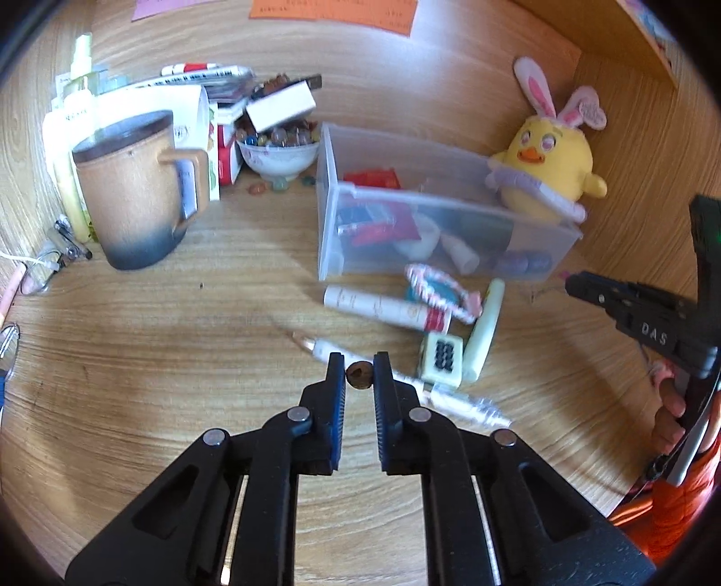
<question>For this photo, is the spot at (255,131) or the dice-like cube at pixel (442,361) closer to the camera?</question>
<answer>the dice-like cube at pixel (442,361)</answer>
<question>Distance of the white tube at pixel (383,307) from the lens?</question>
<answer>17.3 centimeters</answer>
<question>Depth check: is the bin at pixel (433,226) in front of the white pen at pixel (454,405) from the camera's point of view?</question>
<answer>no</answer>
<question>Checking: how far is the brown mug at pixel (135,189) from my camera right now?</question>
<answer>13.3 centimeters</answer>
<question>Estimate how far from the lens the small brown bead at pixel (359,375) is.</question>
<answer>11.2 centimeters</answer>
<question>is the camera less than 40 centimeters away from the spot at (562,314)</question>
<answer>yes</answer>
